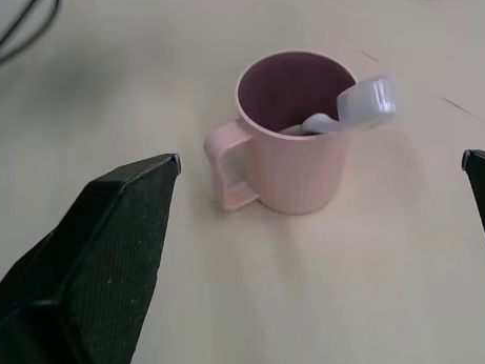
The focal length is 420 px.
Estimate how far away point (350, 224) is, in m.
0.309
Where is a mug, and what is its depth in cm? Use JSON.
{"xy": [294, 173], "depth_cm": 27.5}
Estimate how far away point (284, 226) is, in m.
0.304
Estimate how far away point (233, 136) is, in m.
0.258
